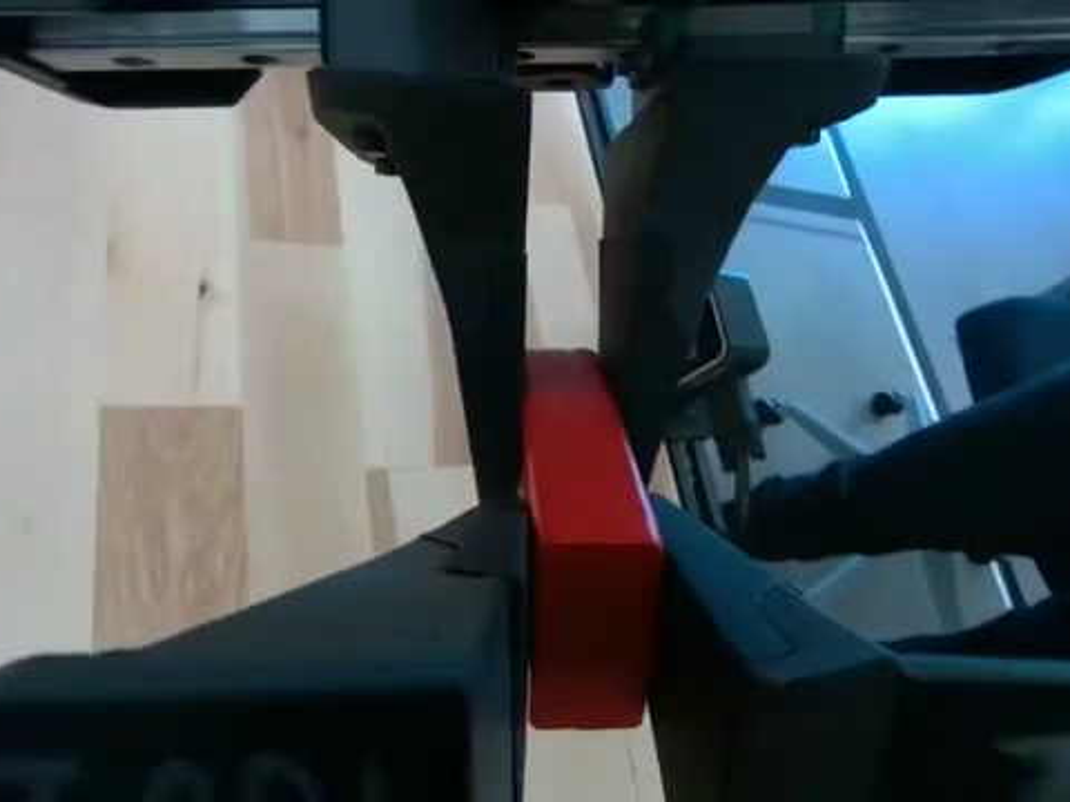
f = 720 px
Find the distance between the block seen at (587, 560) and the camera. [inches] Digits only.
3.2
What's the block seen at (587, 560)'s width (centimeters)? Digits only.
1.6
